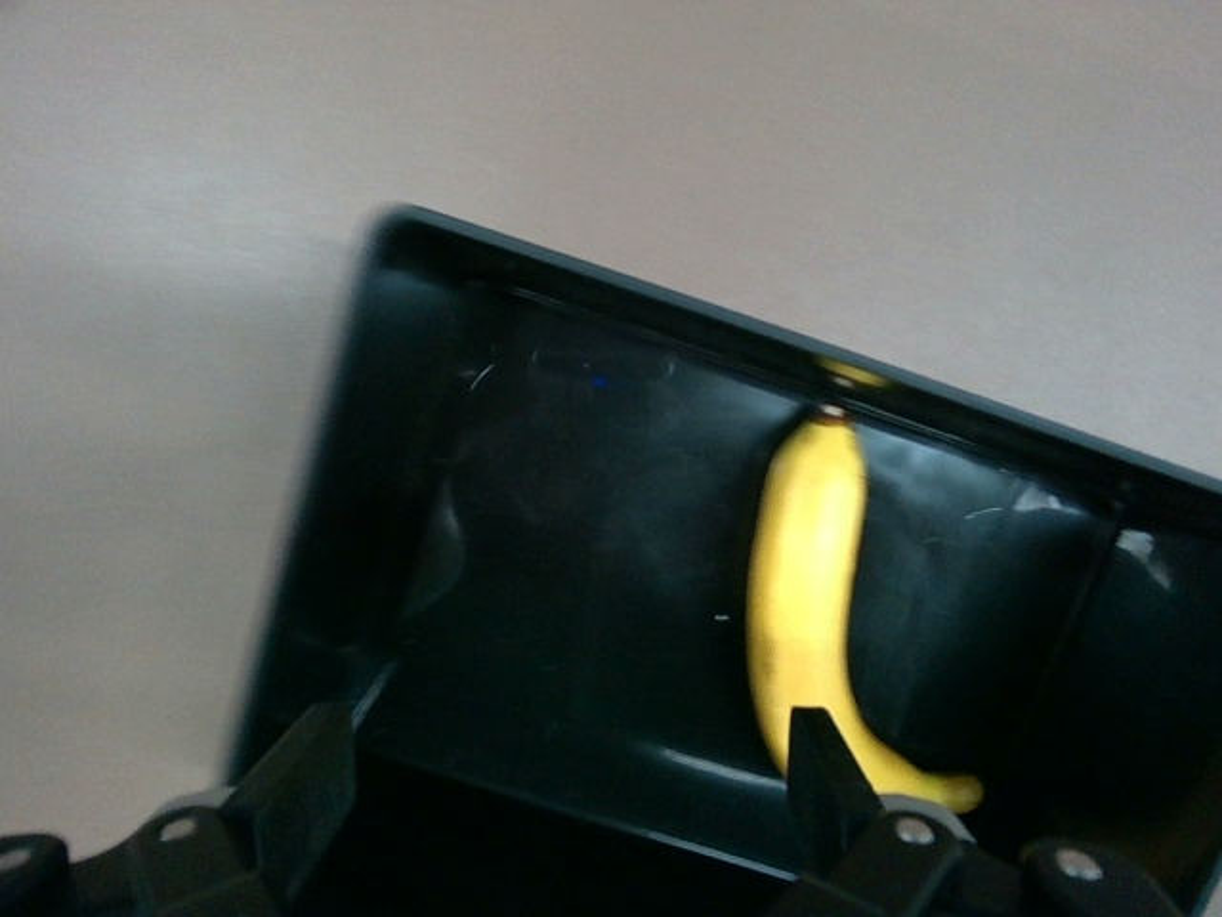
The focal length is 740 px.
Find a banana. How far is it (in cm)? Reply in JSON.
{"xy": [814, 593], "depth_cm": 29.0}
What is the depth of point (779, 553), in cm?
29.4
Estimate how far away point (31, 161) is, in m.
0.306
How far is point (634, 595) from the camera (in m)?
0.330
